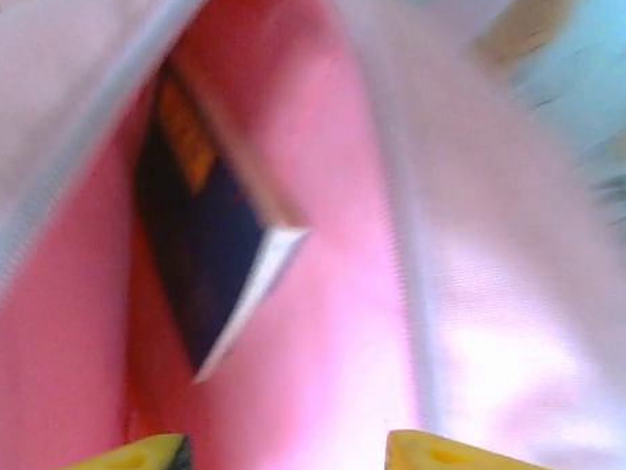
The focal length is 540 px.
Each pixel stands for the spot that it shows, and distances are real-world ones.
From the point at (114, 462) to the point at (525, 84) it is 21 cm.
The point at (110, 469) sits 7 cm from the camera.
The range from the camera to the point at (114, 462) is 8 cm.
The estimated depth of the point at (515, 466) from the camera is 8 cm.
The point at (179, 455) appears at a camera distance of 8 cm.
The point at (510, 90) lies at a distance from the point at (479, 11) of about 4 cm.
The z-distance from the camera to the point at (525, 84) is 22 cm.
